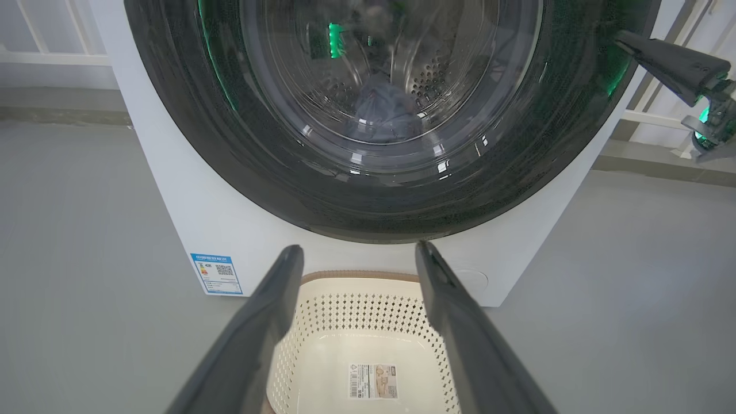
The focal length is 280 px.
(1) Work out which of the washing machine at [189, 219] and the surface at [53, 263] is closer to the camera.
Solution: The washing machine at [189, 219].
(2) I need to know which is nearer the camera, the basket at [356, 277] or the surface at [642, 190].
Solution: The basket at [356, 277].
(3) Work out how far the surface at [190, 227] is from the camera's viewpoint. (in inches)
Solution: 16.9 inches.
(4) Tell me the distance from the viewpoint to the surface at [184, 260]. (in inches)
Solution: 24.1 inches.
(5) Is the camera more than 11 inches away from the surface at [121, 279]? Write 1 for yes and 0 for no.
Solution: 1
